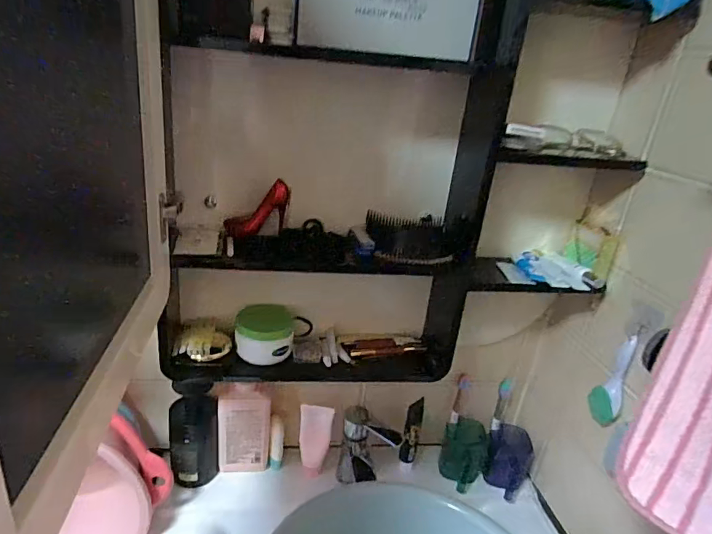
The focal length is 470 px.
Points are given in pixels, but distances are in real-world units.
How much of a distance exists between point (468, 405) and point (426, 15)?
70.0cm

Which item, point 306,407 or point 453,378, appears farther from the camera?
point 453,378

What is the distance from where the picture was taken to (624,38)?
73.3cm

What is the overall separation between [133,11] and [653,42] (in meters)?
0.693

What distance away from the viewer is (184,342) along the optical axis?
0.705 m

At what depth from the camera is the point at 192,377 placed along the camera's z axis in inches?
31.18

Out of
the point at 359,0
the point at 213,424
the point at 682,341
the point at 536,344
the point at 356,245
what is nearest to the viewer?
the point at 682,341

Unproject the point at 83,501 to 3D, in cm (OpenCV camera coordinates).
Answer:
(-45.2, 38.8, 75.3)

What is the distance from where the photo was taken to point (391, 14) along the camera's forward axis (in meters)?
0.628

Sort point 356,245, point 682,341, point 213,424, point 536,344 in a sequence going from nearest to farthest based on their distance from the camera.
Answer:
point 682,341
point 356,245
point 213,424
point 536,344

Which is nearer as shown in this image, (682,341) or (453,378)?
(682,341)

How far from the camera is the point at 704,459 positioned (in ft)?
1.333

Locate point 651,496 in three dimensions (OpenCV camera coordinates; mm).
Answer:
(264, 206, 442)

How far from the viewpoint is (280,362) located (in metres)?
0.753

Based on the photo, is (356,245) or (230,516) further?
(230,516)

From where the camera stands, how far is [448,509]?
0.694 meters

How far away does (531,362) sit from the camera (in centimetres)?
92.0

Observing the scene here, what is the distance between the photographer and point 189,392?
0.800 meters

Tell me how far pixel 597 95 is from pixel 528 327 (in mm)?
416

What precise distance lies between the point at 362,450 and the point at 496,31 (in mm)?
701

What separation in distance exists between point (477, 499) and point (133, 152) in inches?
32.91

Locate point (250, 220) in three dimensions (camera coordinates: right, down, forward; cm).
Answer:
(-16.0, -7.0, 70.5)

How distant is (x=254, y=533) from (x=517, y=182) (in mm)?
770
